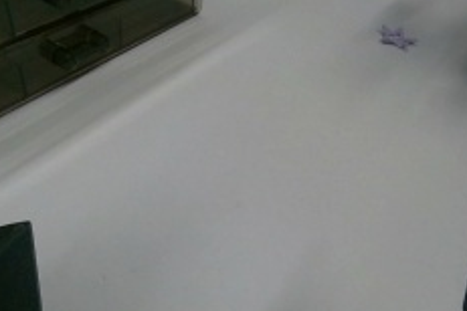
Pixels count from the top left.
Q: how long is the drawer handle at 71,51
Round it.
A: ~4 centimetres
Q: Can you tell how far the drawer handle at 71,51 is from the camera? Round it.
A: ~24 centimetres
